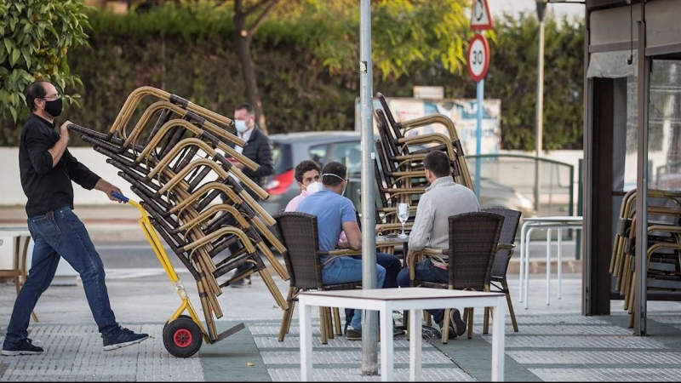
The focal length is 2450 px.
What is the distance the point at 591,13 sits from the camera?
839 inches

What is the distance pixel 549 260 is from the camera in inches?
923

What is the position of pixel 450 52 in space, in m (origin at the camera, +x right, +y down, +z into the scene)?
(2.03, -2.56, 45.00)

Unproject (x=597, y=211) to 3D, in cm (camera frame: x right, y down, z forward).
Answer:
(226, 18, 2152)

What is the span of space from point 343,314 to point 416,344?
7.98 meters

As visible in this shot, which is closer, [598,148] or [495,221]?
[495,221]

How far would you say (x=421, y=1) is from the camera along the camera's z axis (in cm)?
4547

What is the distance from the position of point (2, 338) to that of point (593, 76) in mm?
5693

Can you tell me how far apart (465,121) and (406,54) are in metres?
1.81

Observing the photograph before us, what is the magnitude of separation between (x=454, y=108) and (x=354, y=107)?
7370 mm

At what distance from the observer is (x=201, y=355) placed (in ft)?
55.5

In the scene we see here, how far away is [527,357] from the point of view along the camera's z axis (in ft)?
55.7

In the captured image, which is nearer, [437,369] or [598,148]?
[437,369]

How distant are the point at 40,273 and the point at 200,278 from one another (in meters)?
1.14

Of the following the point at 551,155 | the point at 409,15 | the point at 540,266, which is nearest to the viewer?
the point at 540,266

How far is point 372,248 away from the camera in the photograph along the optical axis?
1556 centimetres

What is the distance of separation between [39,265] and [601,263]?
6.29 m

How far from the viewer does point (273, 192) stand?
106 feet

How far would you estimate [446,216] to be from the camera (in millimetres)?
18141

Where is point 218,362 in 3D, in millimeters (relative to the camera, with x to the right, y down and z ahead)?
(-819, 1144, 16406)

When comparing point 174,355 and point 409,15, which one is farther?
point 409,15

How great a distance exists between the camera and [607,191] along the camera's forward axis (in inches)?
845

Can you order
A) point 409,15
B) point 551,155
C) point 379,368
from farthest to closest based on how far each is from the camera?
point 551,155 → point 409,15 → point 379,368
